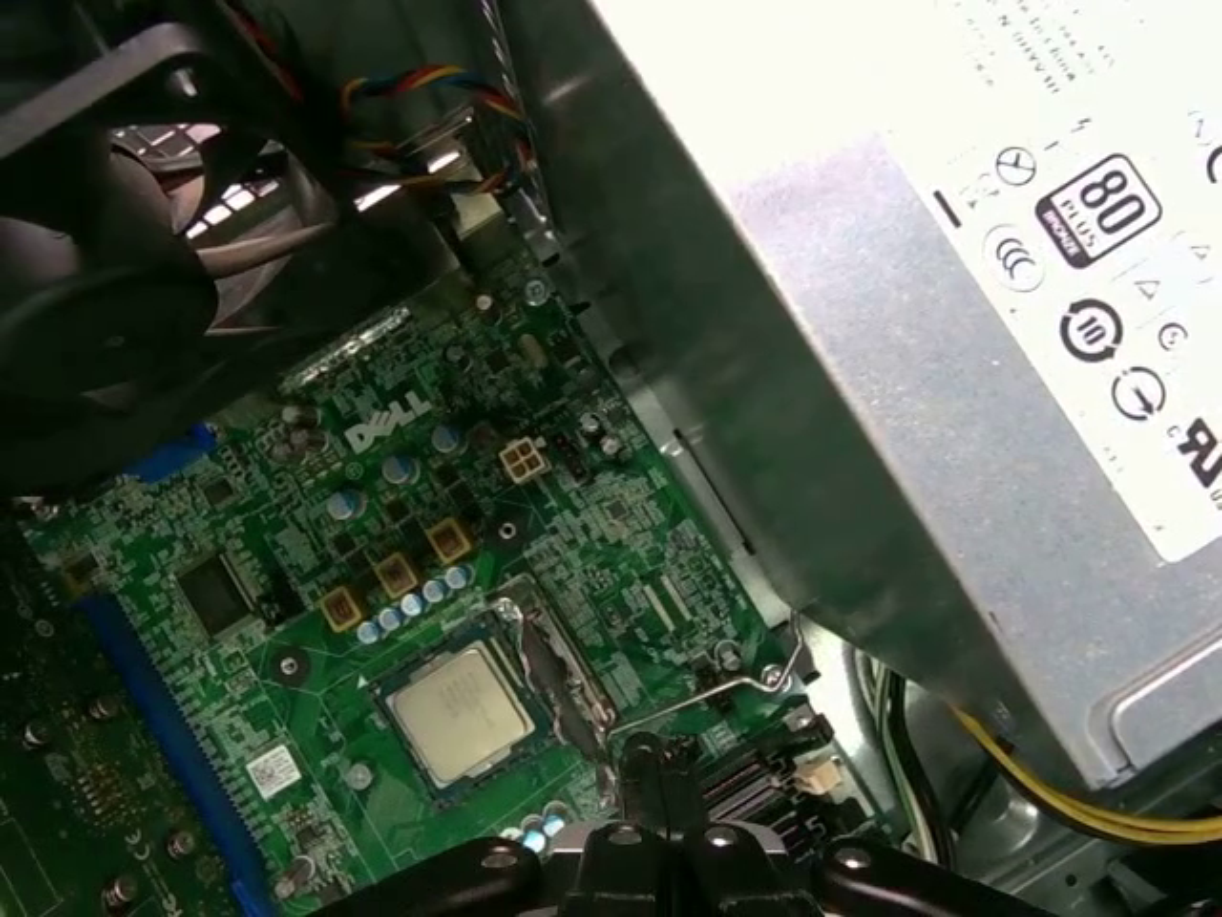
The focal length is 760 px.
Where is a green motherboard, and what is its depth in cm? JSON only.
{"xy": [430, 568], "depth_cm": 22.1}
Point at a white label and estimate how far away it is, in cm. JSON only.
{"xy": [1058, 132], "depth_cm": 8.1}
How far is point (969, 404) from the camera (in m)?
0.080
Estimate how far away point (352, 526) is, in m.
0.223
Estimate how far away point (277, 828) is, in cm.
21.8
